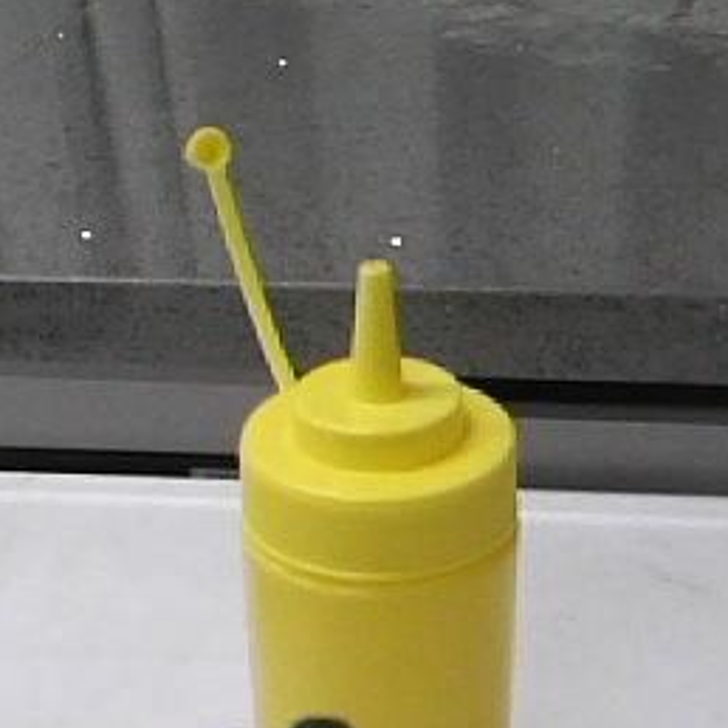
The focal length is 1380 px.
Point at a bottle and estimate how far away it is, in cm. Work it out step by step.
Position in the image: (373, 464)
Edge pixels: (245, 545), (514, 513)
Apparent size = √((514 − 245)² + (545 − 513)²) = 271 px
Physical size ≈ 5.5 cm
Depth = focal length × physical size / apparent size = 1380 × 5.5 / 271 = 28.0 cm
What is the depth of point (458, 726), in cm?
28.8
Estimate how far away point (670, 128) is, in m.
0.700
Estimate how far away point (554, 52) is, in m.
0.843
